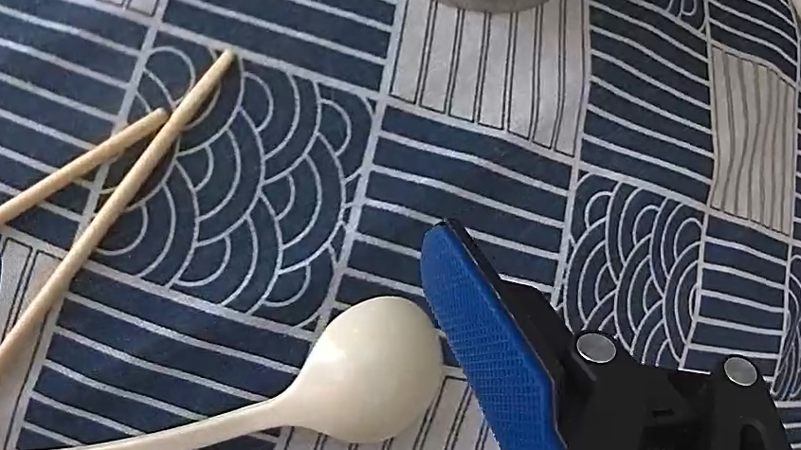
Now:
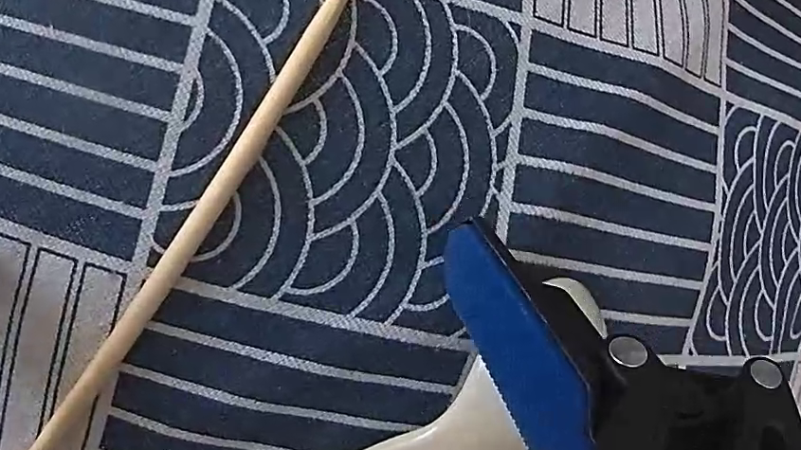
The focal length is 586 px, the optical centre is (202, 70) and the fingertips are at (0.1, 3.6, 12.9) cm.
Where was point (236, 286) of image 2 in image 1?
[139, 275]
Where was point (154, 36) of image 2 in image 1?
[99, 94]
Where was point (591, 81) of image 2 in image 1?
[436, 147]
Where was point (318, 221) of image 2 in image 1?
[201, 233]
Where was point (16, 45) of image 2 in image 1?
[3, 93]
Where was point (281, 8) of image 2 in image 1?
[188, 79]
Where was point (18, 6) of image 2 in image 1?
[7, 65]
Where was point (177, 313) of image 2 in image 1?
[93, 289]
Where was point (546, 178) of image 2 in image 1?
[387, 218]
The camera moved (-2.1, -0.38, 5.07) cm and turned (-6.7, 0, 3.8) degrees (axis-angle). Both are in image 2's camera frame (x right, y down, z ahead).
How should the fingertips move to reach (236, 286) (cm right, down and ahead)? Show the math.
Match in image 1: (139, 275)
Lens distortion: small
Corrected for the turn = (139, 275) rotated by (6.7, 0, -3.8) degrees = (152, 204)
Shift in x = 152 − 236 = -84 px
Pixels from centre = 152 − 202 = -50 px
Depth = (focal length × move right − pixels from centre × move ahead) / shift = (586 × (-2.1) − (-50) × 5.07) / (-84) = (-1230.6 − (-253.5)) / (-84) = -977.1 / (-84) = 11.6 cm
Right of the camera ≈ 0.7 cm
Down from the camera ≈ 4.5 cm
Offset = (right, down, depth) − fingertips = (0.7, 4.5, 11.6) − (0.1, 3.6, 12.9) = (0.6, 0.9, -1.3) cm
If I closed now, would that point be between the fingertips? yes
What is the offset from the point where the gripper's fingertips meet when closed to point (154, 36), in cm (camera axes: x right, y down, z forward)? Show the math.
Match in image 1: (99, 94)
Lens distortion: small
Corrected for the turn = (99, 94) rotated by (6.7, 0, -3.8) degrees = (98, 32)
Shift in x = 98 − 154 = -56 px
Pixels from centre = 98 − 202 = -104 px
Depth = (focal length × move right − pixels from centre × move ahead) / shift = (586 × (-2.1) − (-104) × 5.07) / (-56) = (-1230.6 − (-527.28)) / (-56) = -703.32 / (-56) = 12.6 cm
Right of the camera = (x − centre x) × depth / focal length = (154 − 202) × 12.6 / 586 = -1.0 cm
Down from the camera = (y − centre y) × depth / focal length = (36 − 70) × 12.6 / 586 = -0.7 cm
Offset = (right, down, depth) − fingertips = (-1.0, -0.7, 12.6) − (0.1, 3.6, 12.9) = (-1.1, -4.3, -0.3) cm
If I closed now, would that point be between the fingertips? no
